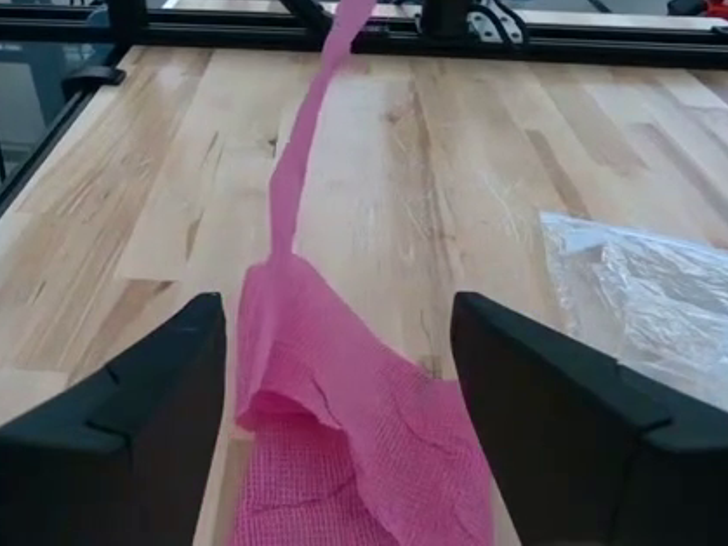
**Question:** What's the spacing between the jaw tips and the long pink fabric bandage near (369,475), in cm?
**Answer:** 16.8

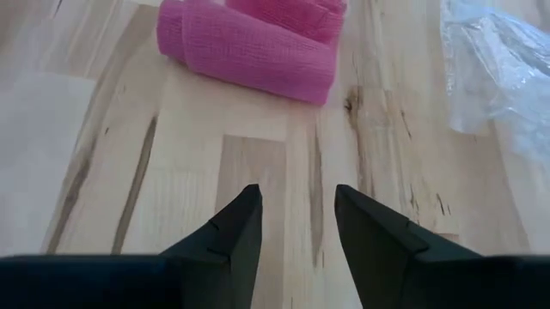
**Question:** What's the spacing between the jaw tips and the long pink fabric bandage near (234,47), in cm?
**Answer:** 11.5

